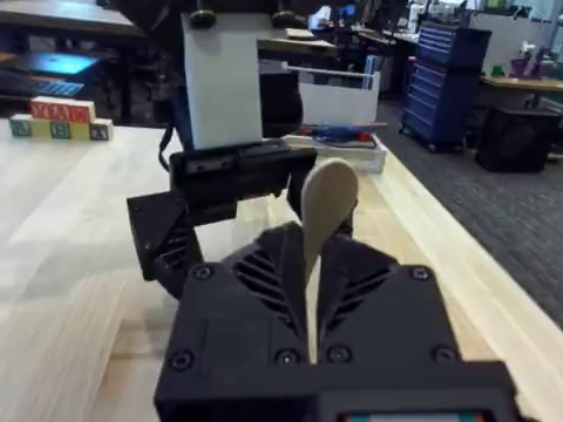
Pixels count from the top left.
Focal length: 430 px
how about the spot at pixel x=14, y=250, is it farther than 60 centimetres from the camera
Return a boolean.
false
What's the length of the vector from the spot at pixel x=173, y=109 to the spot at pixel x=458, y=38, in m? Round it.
around 3.58 metres
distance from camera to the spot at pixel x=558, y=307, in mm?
around 1871 millimetres
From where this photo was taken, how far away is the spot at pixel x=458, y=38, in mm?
around 3378 millimetres
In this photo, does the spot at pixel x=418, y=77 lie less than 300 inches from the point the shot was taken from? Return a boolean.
true
